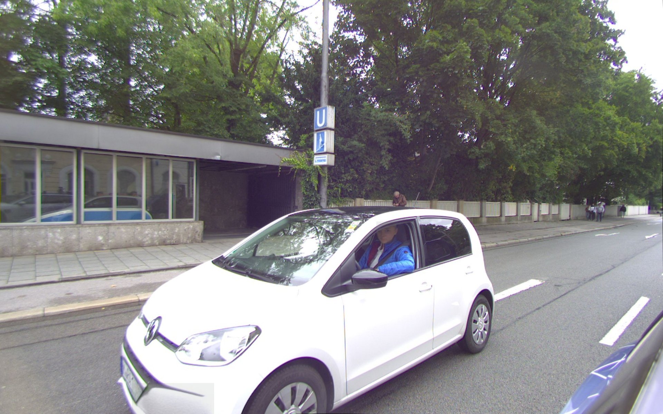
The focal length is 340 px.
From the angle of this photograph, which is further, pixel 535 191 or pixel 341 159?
pixel 535 191

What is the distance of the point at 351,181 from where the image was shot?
13580 millimetres

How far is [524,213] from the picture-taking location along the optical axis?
83.8 ft

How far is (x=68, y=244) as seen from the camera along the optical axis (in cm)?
814

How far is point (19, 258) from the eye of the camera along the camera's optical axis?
7320 millimetres

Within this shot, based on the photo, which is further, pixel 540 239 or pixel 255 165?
pixel 540 239

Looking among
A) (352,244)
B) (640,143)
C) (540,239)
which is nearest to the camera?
(352,244)

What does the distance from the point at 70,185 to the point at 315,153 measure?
690cm

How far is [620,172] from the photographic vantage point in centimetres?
3498

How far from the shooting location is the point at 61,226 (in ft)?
26.4

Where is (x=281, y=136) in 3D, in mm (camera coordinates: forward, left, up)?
(13561, 1799, 2546)

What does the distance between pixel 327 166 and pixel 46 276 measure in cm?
823

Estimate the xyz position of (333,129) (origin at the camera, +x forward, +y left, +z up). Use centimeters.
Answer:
(1141, -20, 235)

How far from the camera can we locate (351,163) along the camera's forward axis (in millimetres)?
13676

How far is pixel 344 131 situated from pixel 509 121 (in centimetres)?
696

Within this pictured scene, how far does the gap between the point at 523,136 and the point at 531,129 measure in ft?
5.81

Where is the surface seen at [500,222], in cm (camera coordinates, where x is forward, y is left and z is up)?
(2259, -1145, -123)

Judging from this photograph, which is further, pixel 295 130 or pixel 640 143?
pixel 640 143

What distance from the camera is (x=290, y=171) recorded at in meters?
11.7

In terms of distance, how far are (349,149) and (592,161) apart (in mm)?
26655

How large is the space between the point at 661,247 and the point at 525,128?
6.20 metres

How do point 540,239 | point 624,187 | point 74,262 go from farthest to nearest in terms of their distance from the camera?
point 624,187, point 540,239, point 74,262

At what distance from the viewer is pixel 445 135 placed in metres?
14.5
